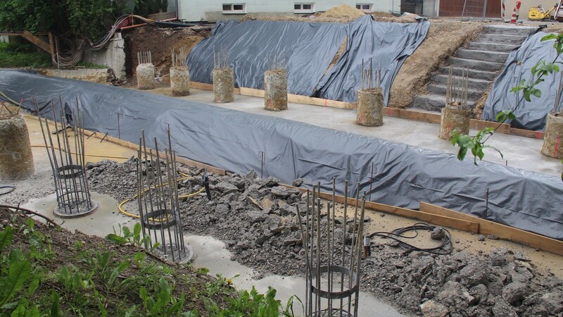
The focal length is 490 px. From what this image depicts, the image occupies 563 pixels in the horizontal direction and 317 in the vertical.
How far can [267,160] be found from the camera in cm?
1063

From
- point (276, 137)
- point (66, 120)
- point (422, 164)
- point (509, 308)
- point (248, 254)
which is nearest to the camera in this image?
point (509, 308)

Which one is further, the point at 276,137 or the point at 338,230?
the point at 276,137

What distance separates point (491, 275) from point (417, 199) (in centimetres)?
278

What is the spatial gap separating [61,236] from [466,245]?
5.82 metres

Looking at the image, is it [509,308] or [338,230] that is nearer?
[509,308]

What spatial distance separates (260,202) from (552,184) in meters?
4.75

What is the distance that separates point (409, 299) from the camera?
6129mm

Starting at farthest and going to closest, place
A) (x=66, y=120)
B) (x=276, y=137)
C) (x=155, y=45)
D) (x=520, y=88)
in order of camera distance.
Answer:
(x=155, y=45) → (x=66, y=120) → (x=276, y=137) → (x=520, y=88)

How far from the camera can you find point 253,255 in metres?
7.23

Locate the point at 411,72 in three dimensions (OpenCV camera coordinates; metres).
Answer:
(4.00, -2.64, 15.25)

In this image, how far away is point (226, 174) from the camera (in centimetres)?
1067

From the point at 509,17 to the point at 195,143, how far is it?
911 inches

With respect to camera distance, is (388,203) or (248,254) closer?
(248,254)

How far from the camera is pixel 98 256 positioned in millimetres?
4086

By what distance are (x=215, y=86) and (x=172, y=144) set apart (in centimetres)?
510

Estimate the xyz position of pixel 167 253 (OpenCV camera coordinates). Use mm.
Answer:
(-1680, 1410, 7312)

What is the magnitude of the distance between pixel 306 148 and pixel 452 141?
294 inches

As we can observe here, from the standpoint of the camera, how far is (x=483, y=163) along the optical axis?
28.3 feet

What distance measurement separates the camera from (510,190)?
809cm

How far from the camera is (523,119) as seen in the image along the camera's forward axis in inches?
490

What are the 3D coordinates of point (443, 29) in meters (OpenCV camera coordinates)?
(5.36, -4.26, 16.41)

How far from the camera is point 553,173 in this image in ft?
32.5
